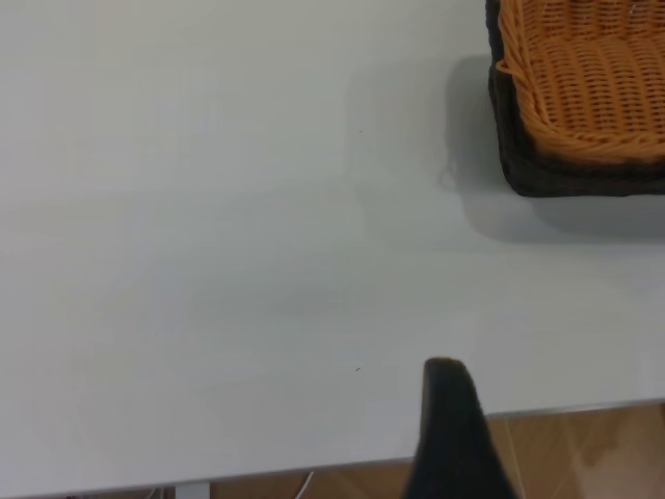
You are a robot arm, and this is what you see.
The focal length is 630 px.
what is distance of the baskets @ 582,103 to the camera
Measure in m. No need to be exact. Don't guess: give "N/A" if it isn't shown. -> 0.54 metres
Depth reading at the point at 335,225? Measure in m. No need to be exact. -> 0.53 metres
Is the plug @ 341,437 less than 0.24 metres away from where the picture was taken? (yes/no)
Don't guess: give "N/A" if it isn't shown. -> N/A
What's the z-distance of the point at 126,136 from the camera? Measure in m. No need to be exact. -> 0.55 metres
